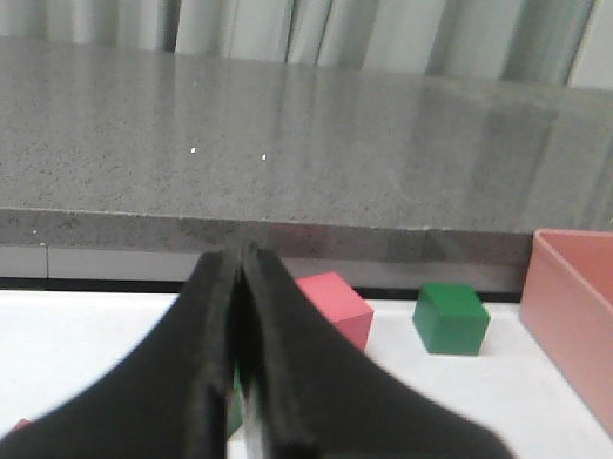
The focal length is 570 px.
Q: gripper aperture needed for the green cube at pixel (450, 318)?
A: Approx. 7.1 centimetres.
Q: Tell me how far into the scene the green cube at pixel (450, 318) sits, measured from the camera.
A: Approx. 52.9 centimetres.
